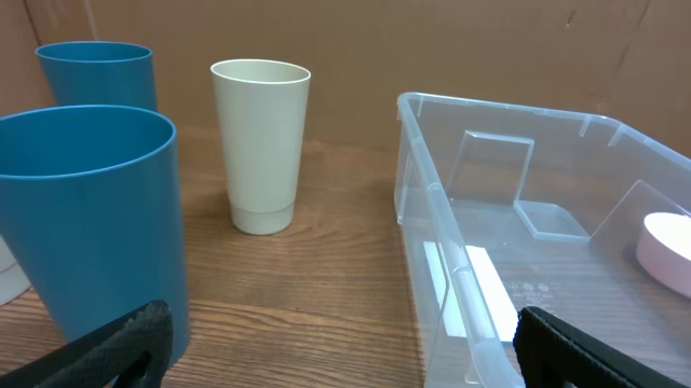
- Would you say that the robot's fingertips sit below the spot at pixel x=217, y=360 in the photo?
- no
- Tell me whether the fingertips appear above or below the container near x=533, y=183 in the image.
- below
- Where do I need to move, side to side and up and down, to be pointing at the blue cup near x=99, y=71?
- left by 20.6 centimetres and up by 3.7 centimetres
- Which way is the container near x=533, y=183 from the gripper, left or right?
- right
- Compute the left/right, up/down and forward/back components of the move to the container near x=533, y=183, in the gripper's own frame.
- right by 24.1 centimetres, down by 11.3 centimetres and forward by 34.0 centimetres
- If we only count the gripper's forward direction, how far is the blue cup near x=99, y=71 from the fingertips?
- approx. 23.5 centimetres
